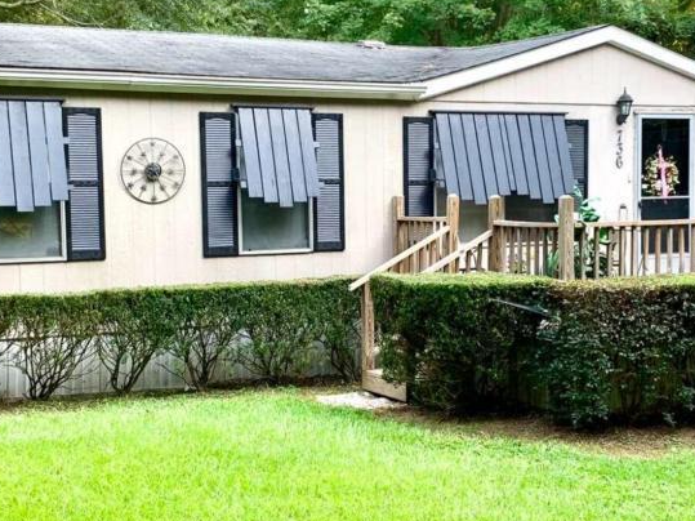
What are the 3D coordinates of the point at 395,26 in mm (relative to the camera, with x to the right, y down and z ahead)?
(925, -4465, 19327)

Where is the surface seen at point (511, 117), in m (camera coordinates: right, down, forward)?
(1.73, -1.49, 10.57)

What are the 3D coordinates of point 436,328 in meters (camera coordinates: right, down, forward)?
(0.64, 0.49, 7.20)

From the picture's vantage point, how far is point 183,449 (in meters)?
5.92

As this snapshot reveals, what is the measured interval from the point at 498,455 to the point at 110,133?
4.77 meters

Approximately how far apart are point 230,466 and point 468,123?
18.9ft

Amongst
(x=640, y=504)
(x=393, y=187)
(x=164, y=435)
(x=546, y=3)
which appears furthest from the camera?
(x=546, y=3)

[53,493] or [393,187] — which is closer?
[53,493]

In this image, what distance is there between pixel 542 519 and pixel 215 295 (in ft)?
15.2

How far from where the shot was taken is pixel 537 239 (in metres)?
7.50

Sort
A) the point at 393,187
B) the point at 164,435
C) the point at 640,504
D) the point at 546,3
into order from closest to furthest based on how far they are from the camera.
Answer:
the point at 640,504, the point at 164,435, the point at 393,187, the point at 546,3

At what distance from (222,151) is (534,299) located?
12.4 ft

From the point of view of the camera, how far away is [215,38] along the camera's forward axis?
11.6 metres

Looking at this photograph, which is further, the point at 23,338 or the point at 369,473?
the point at 23,338

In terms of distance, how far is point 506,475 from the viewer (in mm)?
5588

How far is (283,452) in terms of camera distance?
592 cm

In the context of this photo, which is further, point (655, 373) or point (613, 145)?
point (613, 145)

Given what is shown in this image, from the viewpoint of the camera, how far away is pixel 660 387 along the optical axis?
22.7 ft

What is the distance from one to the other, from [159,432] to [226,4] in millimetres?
15505

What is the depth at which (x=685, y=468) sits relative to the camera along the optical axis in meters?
5.73

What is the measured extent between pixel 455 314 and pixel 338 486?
223 cm

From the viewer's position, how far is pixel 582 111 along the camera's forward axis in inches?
428

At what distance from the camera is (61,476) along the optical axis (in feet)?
17.5
